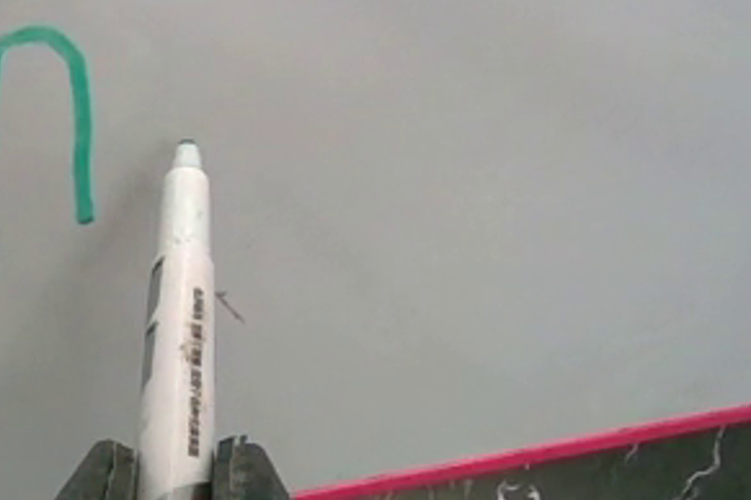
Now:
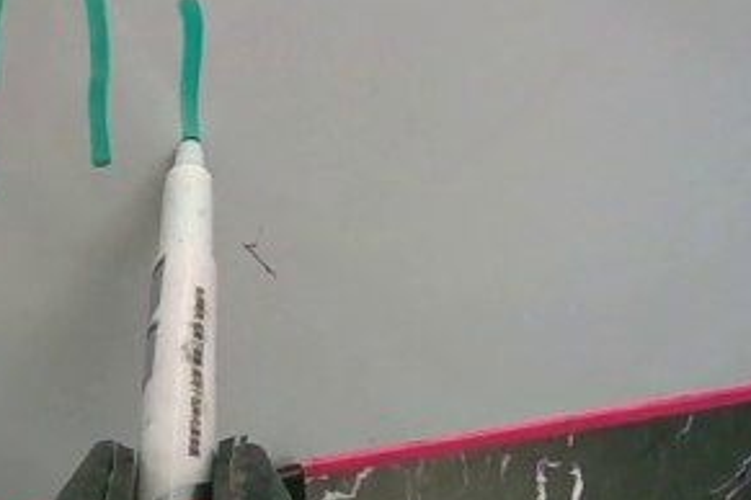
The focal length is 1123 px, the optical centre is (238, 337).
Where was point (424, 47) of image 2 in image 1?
[368, 105]
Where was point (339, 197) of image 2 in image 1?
[299, 241]
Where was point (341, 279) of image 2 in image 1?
[305, 316]
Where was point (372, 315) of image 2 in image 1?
[334, 349]
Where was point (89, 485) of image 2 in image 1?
on the gripper
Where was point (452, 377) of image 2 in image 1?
[411, 405]
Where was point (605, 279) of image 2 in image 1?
[543, 309]
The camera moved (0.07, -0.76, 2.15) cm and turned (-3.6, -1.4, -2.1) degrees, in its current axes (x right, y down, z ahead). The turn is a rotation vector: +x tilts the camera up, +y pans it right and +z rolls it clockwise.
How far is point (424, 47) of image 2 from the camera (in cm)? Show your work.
Same point in image 1: (368, 105)
Lens distortion: small
With the camera's turn undone = (368, 105) rotated by (3.6, 1.4, 2.1) degrees = (408, 35)
Parallax in x = 408 - 424 = -16 px
Pixels from centre = 408 - 238 = 170 px
Depth = (focal length * move right - pixels from centre * move ahead) / parallax = (1123 * 0.07 - 170 * 2.15) / (-16) = (78.61 - 365.5) / (-16) = -286.89 / (-16) = 17.9 cm
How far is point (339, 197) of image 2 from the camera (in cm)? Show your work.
Same point in image 1: (299, 241)
Lens distortion: small
With the camera's turn undone = (299, 241) rotated by (3.6, 1.4, 2.1) degrees = (332, 172)
Parallax in y = 172 - 197 = -25 px
Pixels from centre = 172 - 337 = -165 px
Depth = (focal length * move down - pixels from centre * move ahead) / parallax = (1123 * (-0.76) - (-165) * 2.15) / (-25) = (-853.48 - (-354.75)) / (-25) = -498.73 / (-25) = 19.9 cm
